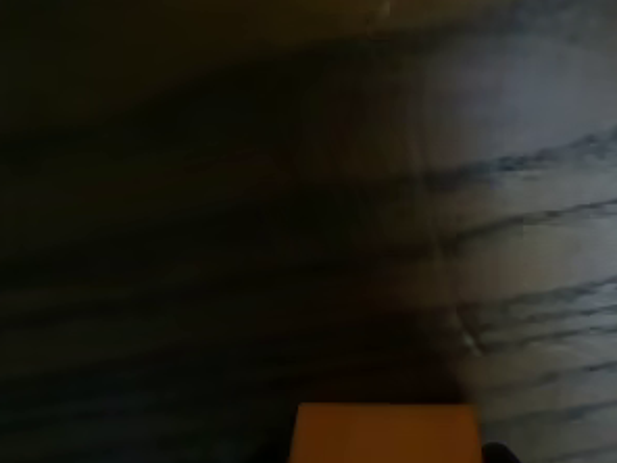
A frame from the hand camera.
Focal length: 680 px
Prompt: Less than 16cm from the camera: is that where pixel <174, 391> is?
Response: Yep

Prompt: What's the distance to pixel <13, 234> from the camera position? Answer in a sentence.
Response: The camera is 9.3cm from pixel <13, 234>.

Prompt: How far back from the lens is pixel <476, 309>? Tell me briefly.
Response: Maybe 9.5cm.

